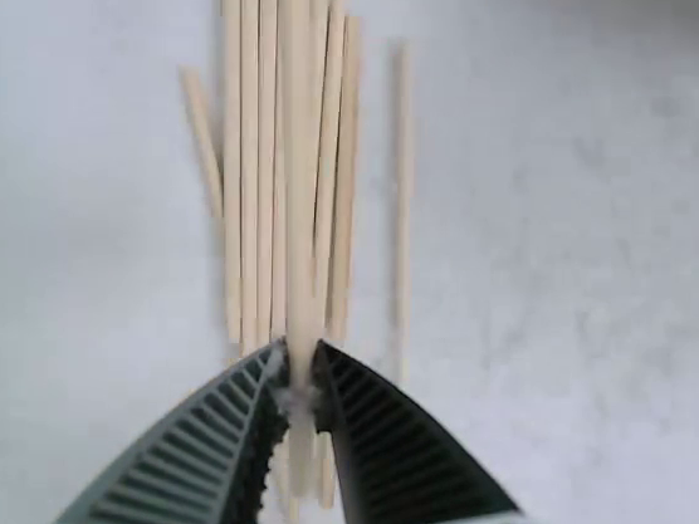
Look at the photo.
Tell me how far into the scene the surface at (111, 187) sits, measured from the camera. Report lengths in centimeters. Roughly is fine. 20
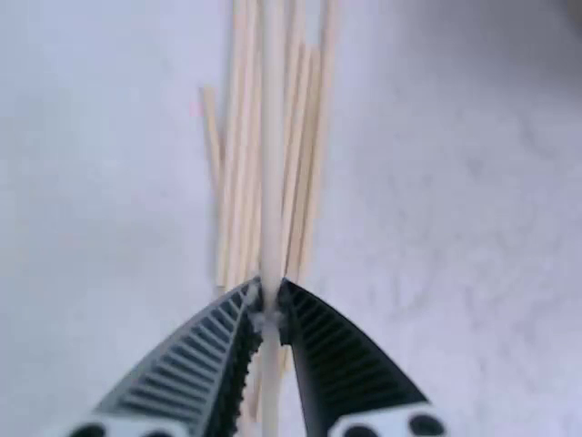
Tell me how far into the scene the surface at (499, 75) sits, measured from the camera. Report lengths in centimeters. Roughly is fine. 19
